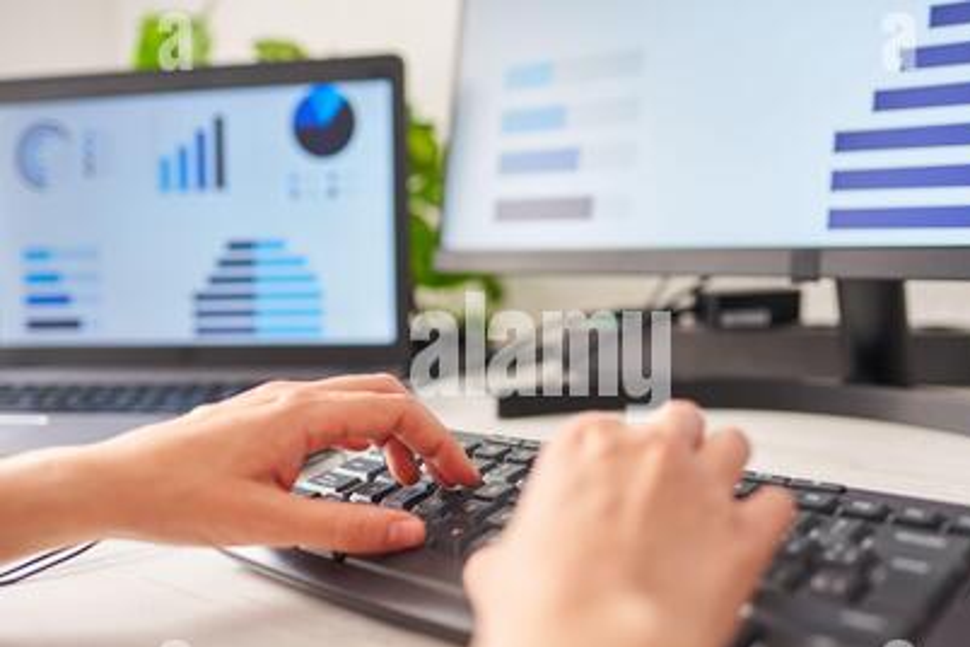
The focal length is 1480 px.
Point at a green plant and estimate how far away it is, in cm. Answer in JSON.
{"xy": [416, 153], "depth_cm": 100.6}
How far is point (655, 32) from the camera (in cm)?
74.8
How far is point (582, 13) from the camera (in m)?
0.782
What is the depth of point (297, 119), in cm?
83.4
